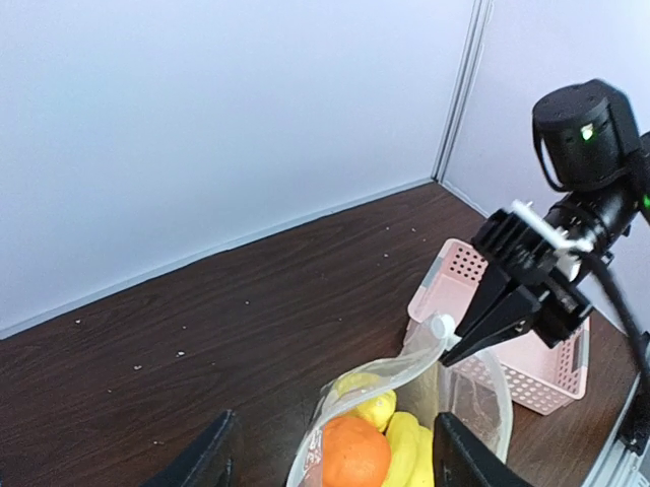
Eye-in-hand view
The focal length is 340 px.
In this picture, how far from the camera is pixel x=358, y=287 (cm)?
59.5 centimeters.
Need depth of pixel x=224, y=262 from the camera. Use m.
Its depth is about 0.609 meters.
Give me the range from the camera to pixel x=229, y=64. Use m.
Looks like 0.447 meters.
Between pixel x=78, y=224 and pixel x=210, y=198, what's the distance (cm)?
Looks like 23.8 centimeters.
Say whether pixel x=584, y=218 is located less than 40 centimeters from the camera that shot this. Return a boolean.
True
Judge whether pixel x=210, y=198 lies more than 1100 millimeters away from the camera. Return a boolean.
False
